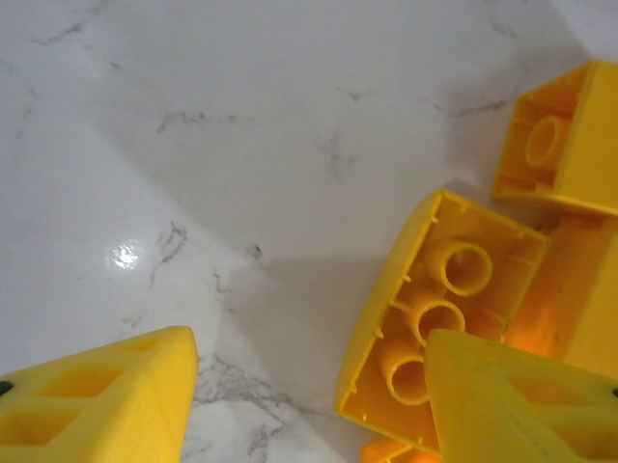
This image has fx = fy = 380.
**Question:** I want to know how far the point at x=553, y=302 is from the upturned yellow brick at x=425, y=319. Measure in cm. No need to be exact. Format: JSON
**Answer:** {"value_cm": 3}

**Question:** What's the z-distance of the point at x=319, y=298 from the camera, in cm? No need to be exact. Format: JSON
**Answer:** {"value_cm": 12}

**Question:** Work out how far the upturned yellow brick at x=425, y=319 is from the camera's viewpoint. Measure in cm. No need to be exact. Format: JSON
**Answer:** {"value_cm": 10}

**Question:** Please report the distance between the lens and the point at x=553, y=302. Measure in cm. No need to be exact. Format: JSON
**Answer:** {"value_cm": 10}

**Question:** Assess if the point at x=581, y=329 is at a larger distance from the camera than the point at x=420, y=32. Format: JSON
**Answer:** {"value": false}

